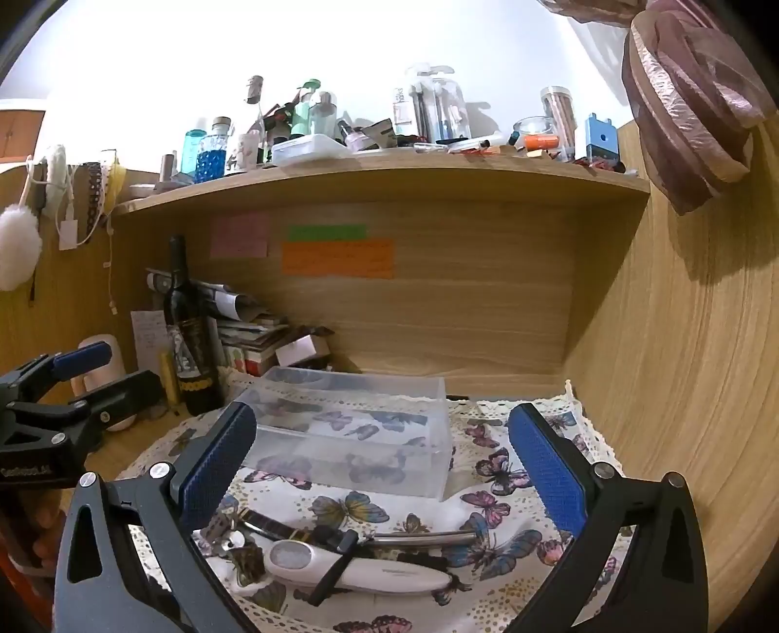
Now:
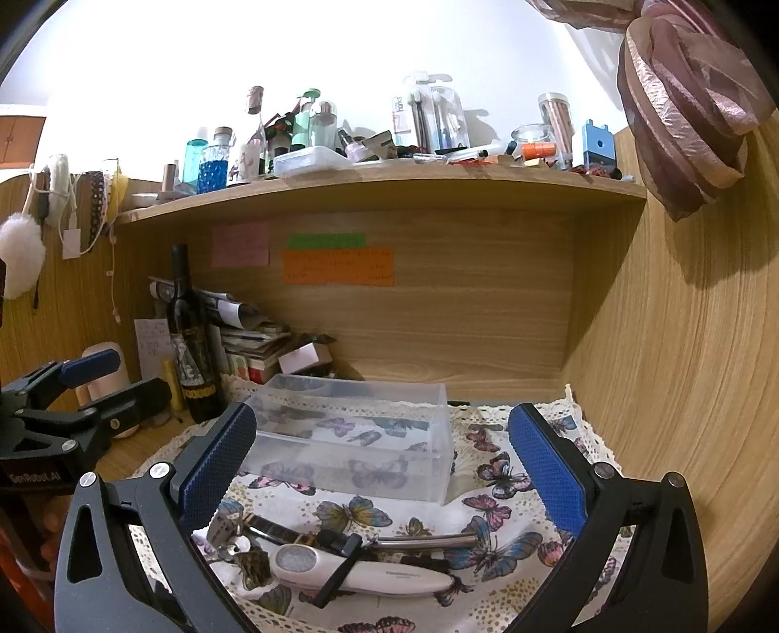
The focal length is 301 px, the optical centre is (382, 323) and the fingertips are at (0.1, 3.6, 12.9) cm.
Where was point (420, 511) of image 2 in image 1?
[418, 507]
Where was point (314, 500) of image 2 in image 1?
[310, 495]
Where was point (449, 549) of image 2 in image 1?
[447, 547]
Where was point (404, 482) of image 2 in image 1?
[402, 477]
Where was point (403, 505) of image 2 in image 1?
[401, 500]
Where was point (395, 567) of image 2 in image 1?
[391, 565]
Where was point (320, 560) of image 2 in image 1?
[316, 557]
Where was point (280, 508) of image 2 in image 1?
[275, 502]
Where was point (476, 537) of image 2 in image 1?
[475, 534]
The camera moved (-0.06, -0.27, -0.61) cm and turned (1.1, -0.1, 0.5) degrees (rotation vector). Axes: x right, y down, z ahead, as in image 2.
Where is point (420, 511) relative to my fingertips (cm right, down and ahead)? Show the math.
Same point in image 1: (418, 507)
Lens distortion: too large to triangulate
Estimated depth: about 27.2 cm
Right of the camera: about 4.0 cm
Down from the camera: about 20.0 cm
From the fingertips = (right, down, depth) - fingertips = (4.0, 20.0, 27.2) - (0.1, 3.6, 12.9) = (3.9, 16.4, 14.3) cm
Is that point where the fingertips would close? no
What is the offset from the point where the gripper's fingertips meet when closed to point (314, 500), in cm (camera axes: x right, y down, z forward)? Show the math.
Same point in image 1: (310, 495)
Lens distortion: too large to triangulate
Estimated depth: about 28.1 cm
Right of the camera: about -7.5 cm
Down from the camera: about 19.4 cm
From the fingertips = (right, down, depth) - fingertips = (-7.5, 19.4, 28.1) - (0.1, 3.6, 12.9) = (-7.6, 15.8, 15.2) cm
Is that point where the fingertips would close? no
